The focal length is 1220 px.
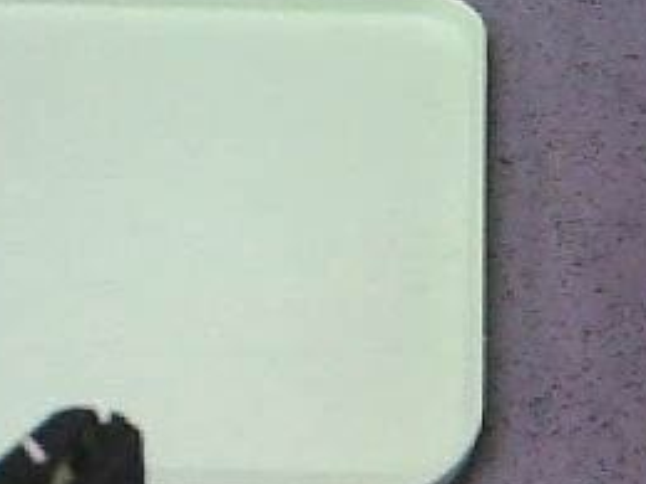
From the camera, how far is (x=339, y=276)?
41.1cm

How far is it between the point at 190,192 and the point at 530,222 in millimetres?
123

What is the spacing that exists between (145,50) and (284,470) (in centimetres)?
22.2

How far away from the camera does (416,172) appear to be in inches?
17.64

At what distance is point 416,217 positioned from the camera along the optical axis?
0.430 m

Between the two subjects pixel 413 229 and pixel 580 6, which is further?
pixel 580 6

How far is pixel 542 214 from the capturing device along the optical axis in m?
0.430

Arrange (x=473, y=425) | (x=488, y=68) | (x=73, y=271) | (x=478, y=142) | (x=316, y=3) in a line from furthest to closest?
(x=316, y=3) > (x=488, y=68) > (x=478, y=142) > (x=73, y=271) > (x=473, y=425)

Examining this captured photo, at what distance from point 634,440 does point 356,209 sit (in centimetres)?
13.1

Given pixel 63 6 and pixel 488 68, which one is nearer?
pixel 488 68

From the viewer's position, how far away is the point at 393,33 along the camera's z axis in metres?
0.515

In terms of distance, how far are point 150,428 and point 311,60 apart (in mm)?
190

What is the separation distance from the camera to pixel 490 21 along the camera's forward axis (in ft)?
1.713

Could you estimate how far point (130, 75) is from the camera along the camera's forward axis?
50.2 centimetres

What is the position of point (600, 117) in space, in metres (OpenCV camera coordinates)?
(0.108, -0.048, 0.468)

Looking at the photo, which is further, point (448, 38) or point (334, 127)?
point (448, 38)

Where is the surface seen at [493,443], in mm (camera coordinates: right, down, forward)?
(50, 59, 360)

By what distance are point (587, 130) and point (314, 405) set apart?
165 mm

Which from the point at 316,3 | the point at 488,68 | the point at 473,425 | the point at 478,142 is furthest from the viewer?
the point at 316,3

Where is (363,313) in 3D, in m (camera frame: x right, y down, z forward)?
(0.013, 0.023, 0.398)

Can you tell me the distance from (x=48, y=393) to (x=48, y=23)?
0.207 m

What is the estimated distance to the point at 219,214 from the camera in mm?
437

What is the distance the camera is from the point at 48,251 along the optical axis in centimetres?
42.7
